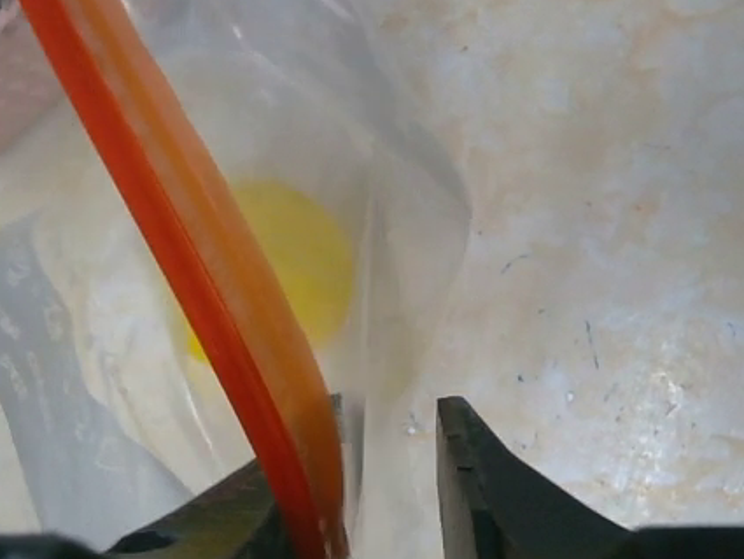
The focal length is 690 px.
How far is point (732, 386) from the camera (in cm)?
33.0
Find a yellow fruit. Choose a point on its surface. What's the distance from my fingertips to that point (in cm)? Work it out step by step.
Where the fingertips would meet: at (390, 402), depth ≈ 14.9 cm
Yellow fruit: at (308, 249), depth ≈ 35.5 cm
Ahead = object depth - fingertip depth = 35.5 - 14.9 = 20.6 cm
Right of the fingertips ≈ -4.7 cm
Down from the fingertips ≈ -5.1 cm
Straight-line distance = √(ahead² + right² + down²) = √(20.6² + (-4.7)² + (-5.1)²) = 21.7 cm
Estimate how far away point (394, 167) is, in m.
0.35
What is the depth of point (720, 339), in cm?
32.9
